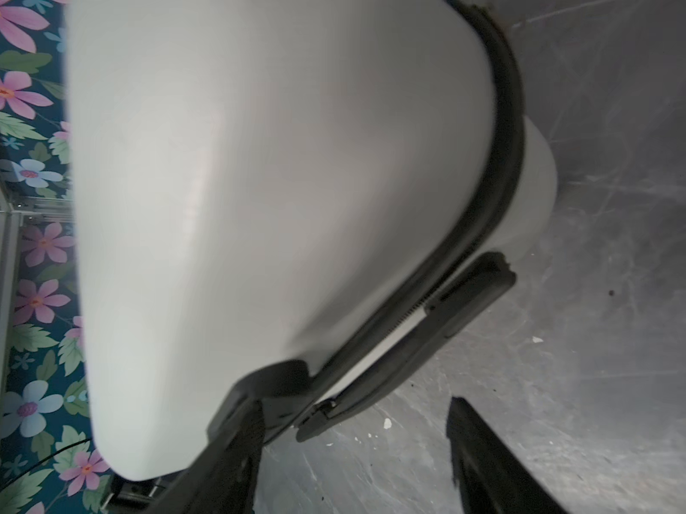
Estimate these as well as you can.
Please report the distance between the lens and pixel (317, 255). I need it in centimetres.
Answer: Around 6.8 cm.
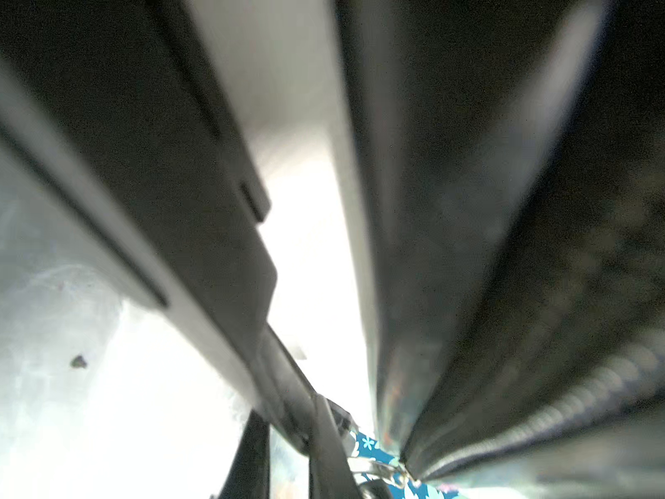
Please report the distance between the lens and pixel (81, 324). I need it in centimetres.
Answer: Around 9.4 cm.
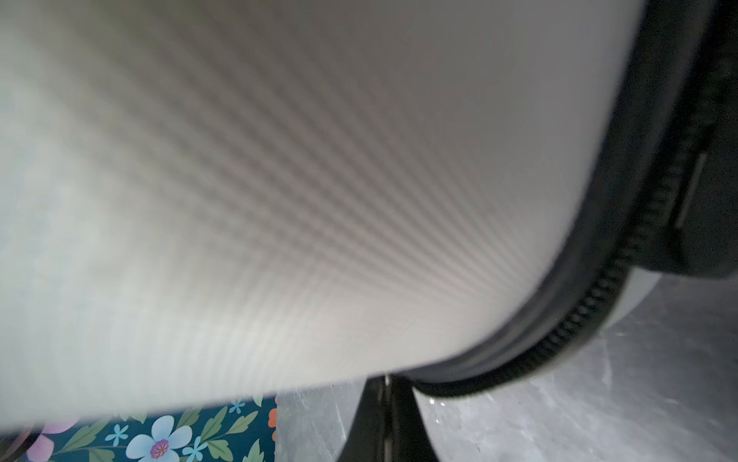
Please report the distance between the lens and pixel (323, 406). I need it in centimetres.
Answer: Around 35.3 cm.
